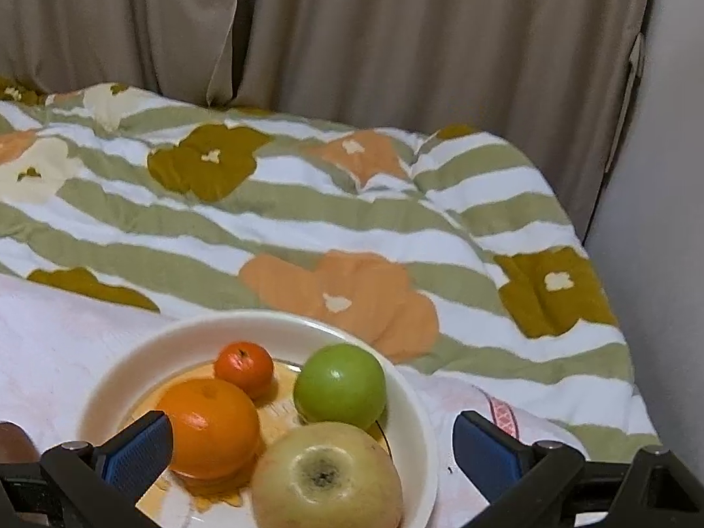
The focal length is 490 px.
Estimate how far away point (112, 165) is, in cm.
90.9
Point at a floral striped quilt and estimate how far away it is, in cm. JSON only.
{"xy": [238, 194], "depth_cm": 83.6}
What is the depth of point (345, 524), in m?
0.192
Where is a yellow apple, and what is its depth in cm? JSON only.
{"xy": [328, 495], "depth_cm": 19.6}
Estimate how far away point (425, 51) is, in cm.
110.0
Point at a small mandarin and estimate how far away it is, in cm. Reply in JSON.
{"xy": [244, 368], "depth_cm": 28.6}
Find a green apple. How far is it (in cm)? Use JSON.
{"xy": [340, 387], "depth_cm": 26.1}
